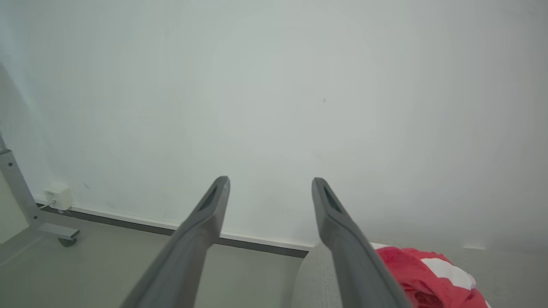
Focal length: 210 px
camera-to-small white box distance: 31.8 inches
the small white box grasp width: 3.9 inches
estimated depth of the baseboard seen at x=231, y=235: 32.0 inches
